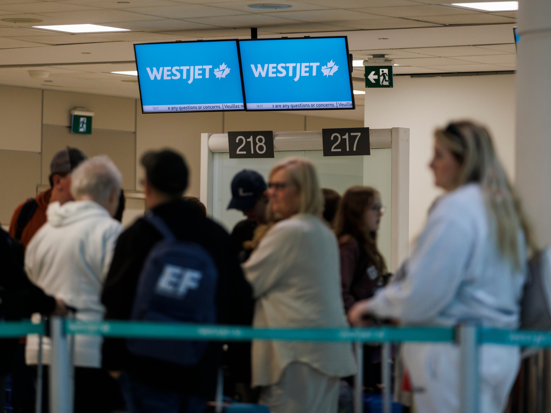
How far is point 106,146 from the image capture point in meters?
28.0

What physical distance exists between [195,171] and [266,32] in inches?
558

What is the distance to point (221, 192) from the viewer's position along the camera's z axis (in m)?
16.8

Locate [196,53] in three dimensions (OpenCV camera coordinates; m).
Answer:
(-0.71, -1.38, 15.26)

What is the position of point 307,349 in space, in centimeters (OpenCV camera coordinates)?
(13, 58, 687)

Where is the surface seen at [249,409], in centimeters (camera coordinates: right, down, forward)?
(-10, 79, 657)

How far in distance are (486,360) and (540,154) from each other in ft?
12.6

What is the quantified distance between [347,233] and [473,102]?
12.2 meters

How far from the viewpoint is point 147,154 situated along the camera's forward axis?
18.7 ft

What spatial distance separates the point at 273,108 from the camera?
15008 millimetres

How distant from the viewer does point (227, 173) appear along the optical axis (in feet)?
55.0

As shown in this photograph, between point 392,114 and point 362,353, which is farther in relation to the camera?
point 392,114

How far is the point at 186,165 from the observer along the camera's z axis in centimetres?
565

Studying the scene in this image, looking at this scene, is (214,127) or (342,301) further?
(214,127)

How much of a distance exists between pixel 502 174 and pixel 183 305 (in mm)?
1088

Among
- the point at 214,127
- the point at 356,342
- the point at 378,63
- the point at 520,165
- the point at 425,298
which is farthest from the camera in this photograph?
the point at 214,127

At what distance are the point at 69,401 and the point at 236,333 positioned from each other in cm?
79

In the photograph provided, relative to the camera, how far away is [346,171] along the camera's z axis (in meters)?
16.2

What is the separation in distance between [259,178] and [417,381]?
3.33m

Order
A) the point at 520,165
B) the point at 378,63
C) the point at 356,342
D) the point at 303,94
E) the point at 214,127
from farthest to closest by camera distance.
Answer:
the point at 214,127 > the point at 378,63 > the point at 303,94 > the point at 520,165 > the point at 356,342

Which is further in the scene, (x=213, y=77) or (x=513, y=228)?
(x=213, y=77)

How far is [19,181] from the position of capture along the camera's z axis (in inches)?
1034

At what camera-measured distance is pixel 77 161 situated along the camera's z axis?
27.0 feet
